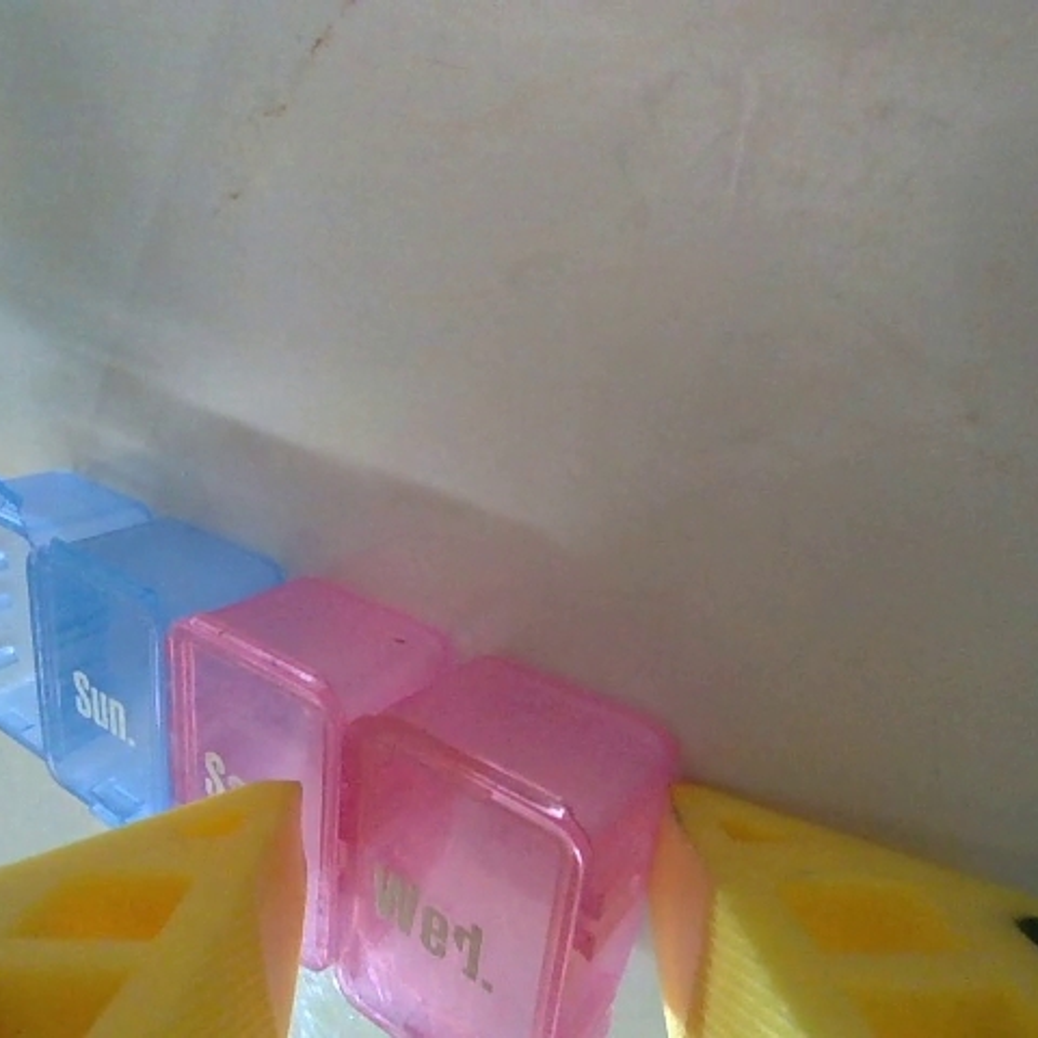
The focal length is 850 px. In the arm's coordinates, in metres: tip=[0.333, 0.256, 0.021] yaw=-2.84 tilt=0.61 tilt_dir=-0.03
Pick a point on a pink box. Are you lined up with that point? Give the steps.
Pink box: at (498, 920)
Going straight down, the gripper lands at: (483, 822)
Error right in the picture ~ 0.010 m
Error up in the picture ~ 0.001 m
Picture right, in the arm's axes = (cos(yaw), sin(yaw)) = (cos(-2.84), sin(-2.84)) = (-0.955, -0.297)
Picture up, in the arm's axes = (-sin(yaw), cos(yaw)) = (0.297, -0.955)
Move = error right * picture right + error up * picture up = 0.010 * (-0.955, -0.297) + 0.001 * (0.297, -0.955) = (-0.009, -0.004) m
Goal = tip + move = (0.333, 0.256) + (-0.009, -0.004) = (0.324, 0.252) m
Length of the move = sqrt((-0.009)**2 + (-0.004)**2) = 0.010 m
Lined up (within 0.02 m)? 0.010 < 0.02, so yes
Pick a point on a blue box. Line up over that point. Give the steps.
Blue box: at (109, 649)
Going straight down, the gripper lands at: (483, 822)
Error right in the picture ~ -0.047 m
Error up in the picture ~ 0.013 m
Picture right, in the arm's axes = (cos(yaw), sin(yaw)) = (cos(-2.84), sin(-2.84)) = (-0.955, -0.297)
Picture up, in the arm's axes = (-sin(yaw), cos(yaw)) = (0.297, -0.955)
Move = error right * picture right + error up * picture up = -0.047 * (-0.955, -0.297) + 0.013 * (0.297, -0.955) = (0.049, 0.002) m
Goal = tip + move = (0.333, 0.256) + (0.049, 0.002) = (0.382, 0.258) m
Length of the move = sqrt(0.049**2 + 0.002**2) = 0.049 m
Lined up before moving (within 0.02 m)? 0.049 >= 0.02, so no
